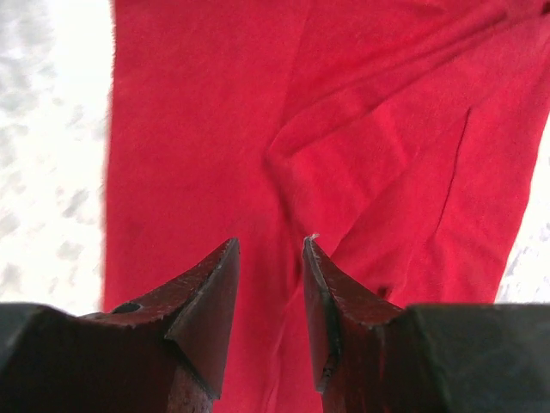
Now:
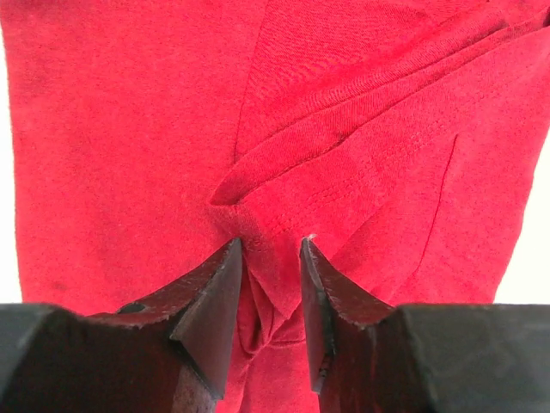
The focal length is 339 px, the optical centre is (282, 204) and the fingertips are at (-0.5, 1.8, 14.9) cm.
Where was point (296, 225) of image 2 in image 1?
[333, 179]
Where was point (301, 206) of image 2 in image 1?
[337, 164]
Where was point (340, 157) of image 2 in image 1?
[369, 124]
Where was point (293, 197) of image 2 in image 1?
[331, 156]
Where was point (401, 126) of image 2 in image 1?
[420, 99]
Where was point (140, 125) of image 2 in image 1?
[208, 94]
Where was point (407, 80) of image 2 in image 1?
[425, 61]
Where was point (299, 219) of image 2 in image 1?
[335, 176]
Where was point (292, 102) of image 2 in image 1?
[330, 78]
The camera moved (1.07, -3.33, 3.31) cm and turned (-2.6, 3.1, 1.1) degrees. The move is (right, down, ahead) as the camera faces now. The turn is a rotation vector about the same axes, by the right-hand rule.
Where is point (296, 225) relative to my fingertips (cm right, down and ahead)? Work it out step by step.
Match in image 1: (333, 179)
Lens distortion: small
Without the rotation = (333, 179) rotated by (2.6, -3.1, -1.1) degrees = (314, 163)
Parallax in y = 163 − 225 = -62 px
Pixels from centre = 163 − 204 = -41 px
Depth = (focal length × move down − pixels from centre × move ahead) / parallax = (339 × (-3.33) − (-41) × 3.31) / (-62) = (-1128.87 − (-135.71)) / (-62) = -993.16 / (-62) = 16.0 cm
Right of the camera = (x − centre x) × depth / focal length = (296 − 282) × 16.0 / 339 = 0.7 cm
Down from the camera = (y − centre y) × depth / focal length = (225 − 204) × 16.0 / 339 = 1.0 cm
Offset = (right, down, depth) − fingertips = (0.7, 1.0, 16.0) − (-0.5, 1.8, 14.9) = (1.2, -0.8, 1.1) cm
Between the fingers? maybe
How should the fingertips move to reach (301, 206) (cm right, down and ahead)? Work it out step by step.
Match in image 1: (337, 164)
Lens distortion: small
Without the rotation = (337, 164) rotated by (2.6, -3.1, -1.1) degrees = (318, 148)
Parallax in y = 148 − 206 = -58 px
Pixels from centre = 148 − 204 = -56 px
Depth = (focal length × move down − pixels from centre × move ahead) / parallax = (339 × (-3.33) − (-56) × 3.31) / (-58) = (-1128.87 − (-185.36)) / (-58) = -943.51 / (-58) = 16.3 cm
Right of the camera = (x − centre x) × depth / focal length = (301 − 282) × 16.3 / 339 = 0.9 cm
Down from the camera = (y − centre y) × depth / focal length = (206 − 204) × 16.3 / 339 = 0.1 cm
Offset = (right, down, depth) − fingertips = (0.9, 0.1, 16.3) − (-0.5, 1.8, 14.9) = (1.4, -1.7, 1.4) cm
Between the fingers? no
